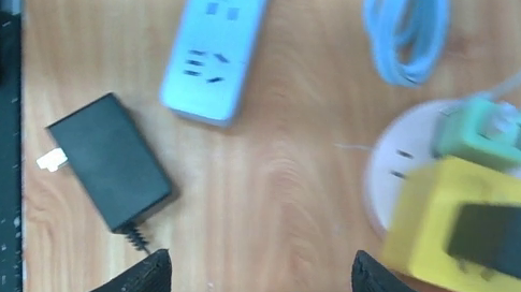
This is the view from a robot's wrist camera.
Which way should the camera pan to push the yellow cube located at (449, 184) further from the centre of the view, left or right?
left

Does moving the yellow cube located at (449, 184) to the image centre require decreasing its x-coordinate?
yes

